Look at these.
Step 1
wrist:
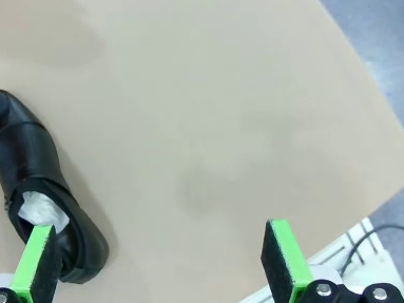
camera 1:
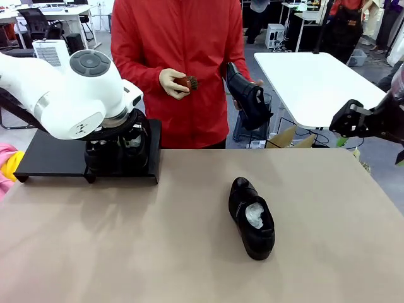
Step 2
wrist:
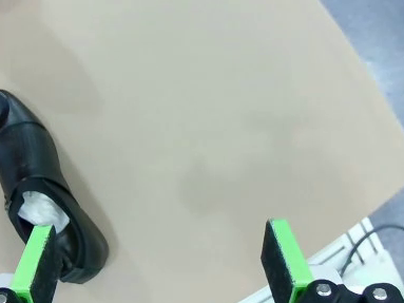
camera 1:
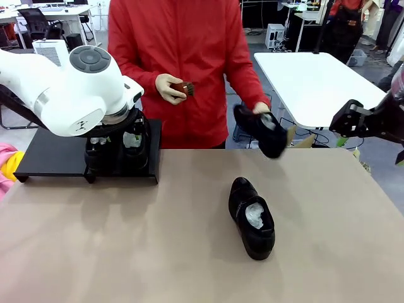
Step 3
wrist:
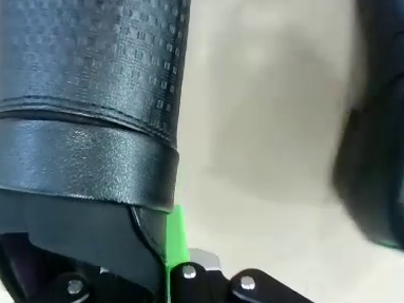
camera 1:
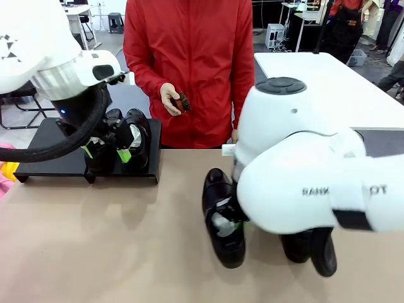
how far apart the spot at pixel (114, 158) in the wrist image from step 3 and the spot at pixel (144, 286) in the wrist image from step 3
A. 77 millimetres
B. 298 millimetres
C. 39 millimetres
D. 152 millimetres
C
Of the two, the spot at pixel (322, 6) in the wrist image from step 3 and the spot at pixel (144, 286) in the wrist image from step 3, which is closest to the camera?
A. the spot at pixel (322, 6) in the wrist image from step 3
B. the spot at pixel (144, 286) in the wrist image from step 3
B
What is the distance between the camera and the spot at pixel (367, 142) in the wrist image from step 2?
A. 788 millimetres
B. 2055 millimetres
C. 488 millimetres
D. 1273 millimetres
C
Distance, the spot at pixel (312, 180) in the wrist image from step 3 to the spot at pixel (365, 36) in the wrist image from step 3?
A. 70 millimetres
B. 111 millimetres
B
